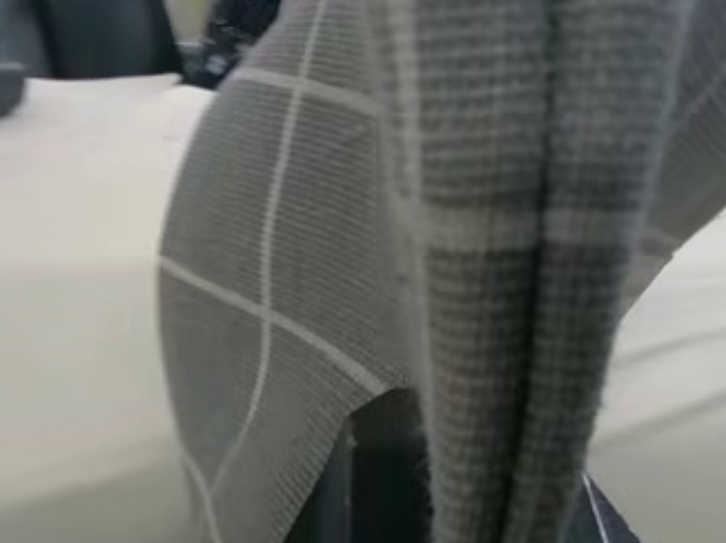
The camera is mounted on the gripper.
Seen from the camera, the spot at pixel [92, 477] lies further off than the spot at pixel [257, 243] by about 7 centimeters.
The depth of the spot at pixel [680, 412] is 24 centimeters.
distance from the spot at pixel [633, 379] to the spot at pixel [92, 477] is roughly 16 centimeters
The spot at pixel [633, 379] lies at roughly 26 centimeters from the camera.
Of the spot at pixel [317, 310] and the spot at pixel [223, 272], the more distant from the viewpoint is the spot at pixel [223, 272].
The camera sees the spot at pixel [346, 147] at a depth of 11 centimeters.
